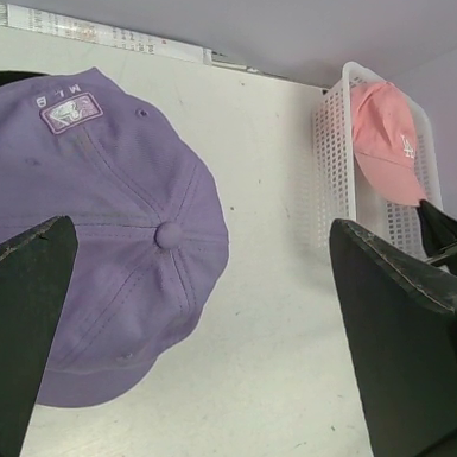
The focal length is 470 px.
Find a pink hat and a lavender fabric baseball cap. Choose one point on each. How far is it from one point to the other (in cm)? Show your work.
Pink hat: at (383, 124), depth ≈ 75.0 cm
Lavender fabric baseball cap: at (27, 153), depth ≈ 23.0 cm
Gap across the image ≈ 37.0 cm
Depth gap = 75.0 - 23.0 = 52.0 cm
Distance = √(gap across the image² + depth gap²) = √(37.0² + 52.0²) = 63.8 cm
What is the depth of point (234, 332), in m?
0.600
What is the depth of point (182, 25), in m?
0.649
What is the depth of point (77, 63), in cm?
56.3
